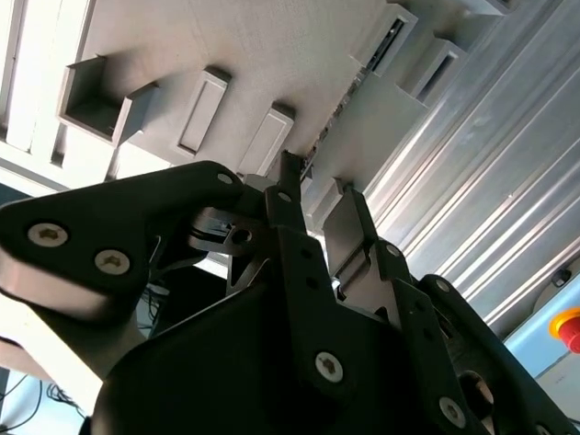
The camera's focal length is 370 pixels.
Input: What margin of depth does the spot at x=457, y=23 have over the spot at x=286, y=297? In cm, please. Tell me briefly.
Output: Roughly 13.9 centimetres farther from the camera.
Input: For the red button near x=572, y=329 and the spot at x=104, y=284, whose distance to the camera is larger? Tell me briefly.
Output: The red button near x=572, y=329, I'd say.
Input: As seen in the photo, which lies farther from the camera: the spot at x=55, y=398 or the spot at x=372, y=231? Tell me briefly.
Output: The spot at x=55, y=398, I'd say.
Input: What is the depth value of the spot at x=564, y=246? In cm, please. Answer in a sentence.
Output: Its depth is about 30.3 centimetres.
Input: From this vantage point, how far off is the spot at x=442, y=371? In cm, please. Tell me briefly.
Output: 7.9 centimetres.
